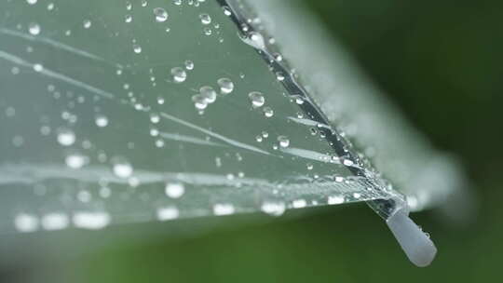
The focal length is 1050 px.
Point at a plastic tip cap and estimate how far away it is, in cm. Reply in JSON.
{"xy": [412, 238], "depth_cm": 26.8}
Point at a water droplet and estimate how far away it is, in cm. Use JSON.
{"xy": [91, 220], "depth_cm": 23.3}
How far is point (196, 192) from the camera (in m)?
0.252
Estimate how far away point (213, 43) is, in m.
0.299
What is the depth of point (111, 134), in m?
0.256
